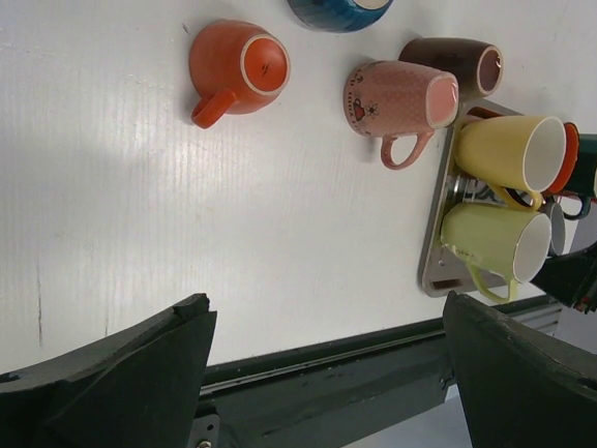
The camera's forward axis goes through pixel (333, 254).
Relative to the camera, where is the yellow mug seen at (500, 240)? Axes are x right, y down, z forward; units are centimetres. [18.4, -1.6, 44.7]
